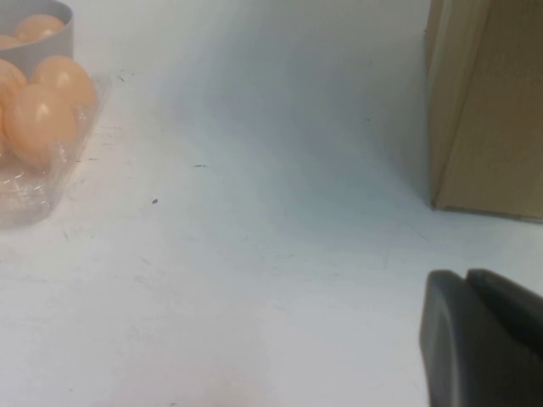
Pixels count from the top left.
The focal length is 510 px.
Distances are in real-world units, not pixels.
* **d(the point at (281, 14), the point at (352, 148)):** 10.6 inches
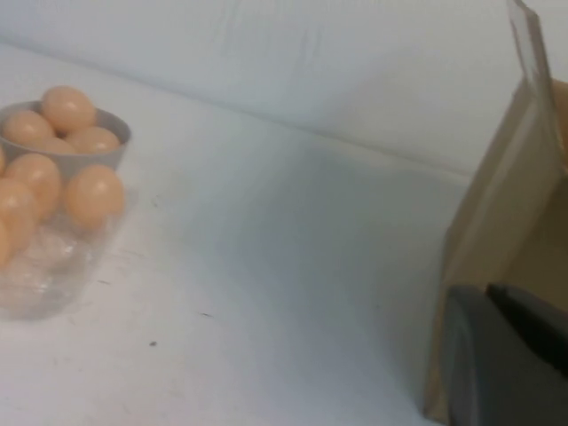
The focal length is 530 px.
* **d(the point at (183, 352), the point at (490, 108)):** 21.5 inches
